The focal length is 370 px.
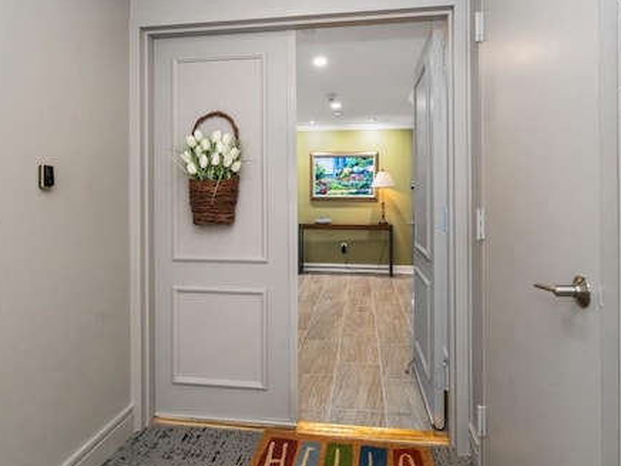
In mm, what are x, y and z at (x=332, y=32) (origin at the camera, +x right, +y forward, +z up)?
(150, 2438, 1367)

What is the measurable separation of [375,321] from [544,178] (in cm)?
311

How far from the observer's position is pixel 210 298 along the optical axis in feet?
7.01

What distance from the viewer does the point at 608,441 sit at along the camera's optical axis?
854 mm

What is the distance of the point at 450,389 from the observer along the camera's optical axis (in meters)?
1.92

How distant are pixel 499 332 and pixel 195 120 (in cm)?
180

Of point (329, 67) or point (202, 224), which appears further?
point (329, 67)

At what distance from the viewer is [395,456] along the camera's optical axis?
187 centimetres

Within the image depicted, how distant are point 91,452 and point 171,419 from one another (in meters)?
0.47

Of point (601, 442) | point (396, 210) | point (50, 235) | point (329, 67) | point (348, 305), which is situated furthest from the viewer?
point (396, 210)

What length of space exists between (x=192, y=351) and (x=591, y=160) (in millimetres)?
2032

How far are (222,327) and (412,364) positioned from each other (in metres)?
1.55

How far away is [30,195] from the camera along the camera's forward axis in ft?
4.62

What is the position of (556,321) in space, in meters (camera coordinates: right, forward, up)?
(0.68, 1.06, -0.24)

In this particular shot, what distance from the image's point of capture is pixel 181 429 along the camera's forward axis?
6.89 feet

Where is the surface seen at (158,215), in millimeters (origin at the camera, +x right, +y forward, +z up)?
(-865, 2120, 105)

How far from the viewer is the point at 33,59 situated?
1385 millimetres

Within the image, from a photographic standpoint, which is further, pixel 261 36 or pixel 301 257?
pixel 301 257

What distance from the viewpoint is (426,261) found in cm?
225

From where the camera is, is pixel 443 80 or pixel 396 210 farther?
pixel 396 210

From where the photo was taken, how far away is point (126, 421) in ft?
6.61

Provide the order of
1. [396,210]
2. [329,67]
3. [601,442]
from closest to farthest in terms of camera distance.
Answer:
1. [601,442]
2. [329,67]
3. [396,210]

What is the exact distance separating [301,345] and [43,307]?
2.21 m
